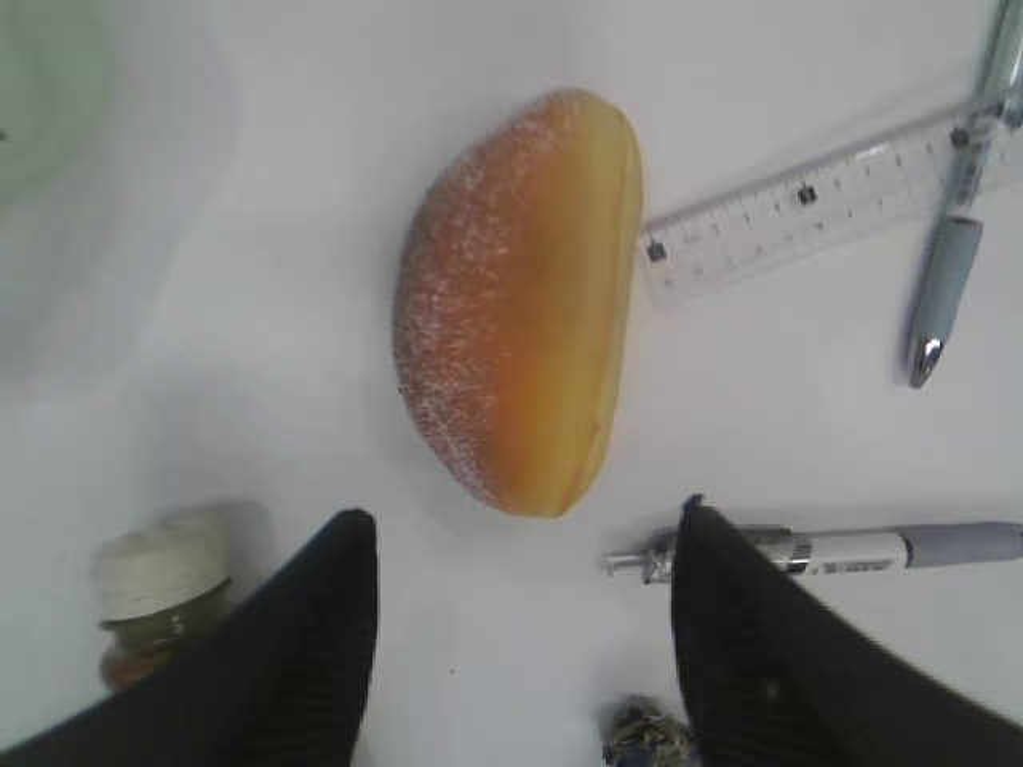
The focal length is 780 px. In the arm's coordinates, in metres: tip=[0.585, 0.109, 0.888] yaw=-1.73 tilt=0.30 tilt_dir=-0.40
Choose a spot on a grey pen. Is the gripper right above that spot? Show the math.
Grey pen: pixel (956, 232)
Going straight down, the gripper lands at: (501, 465)
Offset right in the picture ~ 0.145 m
Offset up in the picture ~ 0.062 m
Picture right, in the arm's axes = (cos(yaw), sin(yaw)) = (cos(-1.73), sin(-1.73)) = (-0.159, -0.987)
Picture up, in the arm's axes = (-sin(yaw), cos(yaw)) = (0.987, -0.159)
Move = offset right * picture right + offset up * picture up = 0.145 * (-0.159, -0.987) + 0.062 * (0.987, -0.159) = (0.038, -0.153) m
New position = tip + move = (0.585, 0.109) + (0.038, -0.153) = (0.623, -0.044) m
Length of the move = sqrt(0.038**2 + (-0.153)**2) = 0.158 m
Lined up (within 0.02 m)? 0.158 >= 0.02, so no
